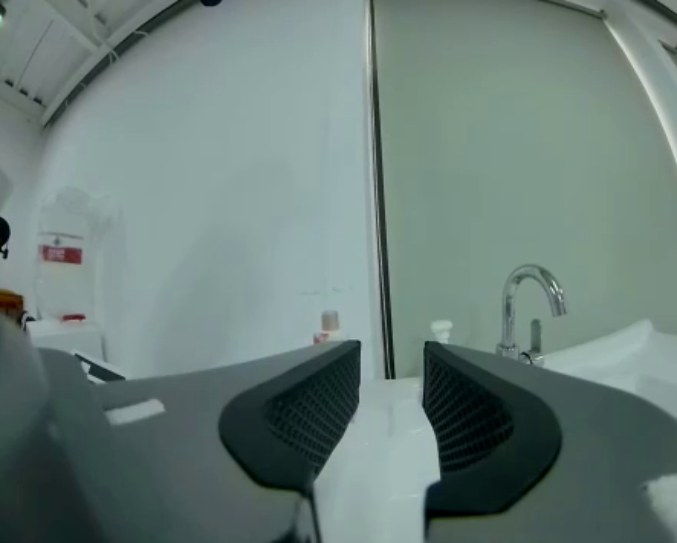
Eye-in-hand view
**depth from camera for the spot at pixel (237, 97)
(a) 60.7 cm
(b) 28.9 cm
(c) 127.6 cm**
(a)

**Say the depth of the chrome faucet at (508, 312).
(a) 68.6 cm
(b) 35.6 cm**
(b)

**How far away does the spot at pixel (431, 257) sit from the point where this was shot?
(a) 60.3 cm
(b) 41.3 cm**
(a)

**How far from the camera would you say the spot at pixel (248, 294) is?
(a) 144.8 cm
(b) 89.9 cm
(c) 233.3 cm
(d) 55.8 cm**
(d)

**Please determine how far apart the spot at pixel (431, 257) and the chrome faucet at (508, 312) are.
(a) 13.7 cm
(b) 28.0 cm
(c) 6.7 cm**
(b)

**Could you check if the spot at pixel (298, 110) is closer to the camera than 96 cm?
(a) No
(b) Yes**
(b)

